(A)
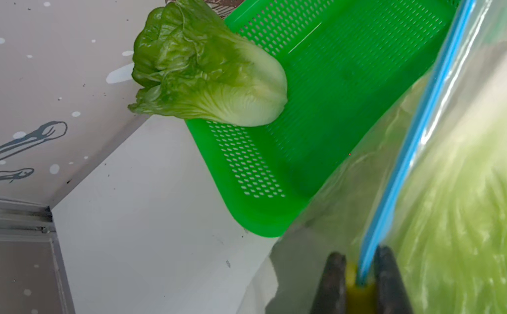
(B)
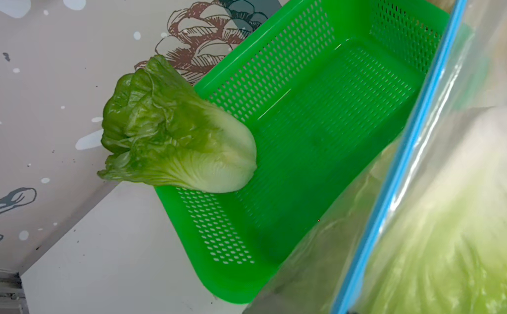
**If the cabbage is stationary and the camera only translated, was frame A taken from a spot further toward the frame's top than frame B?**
No.

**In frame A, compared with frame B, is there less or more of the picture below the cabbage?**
More.

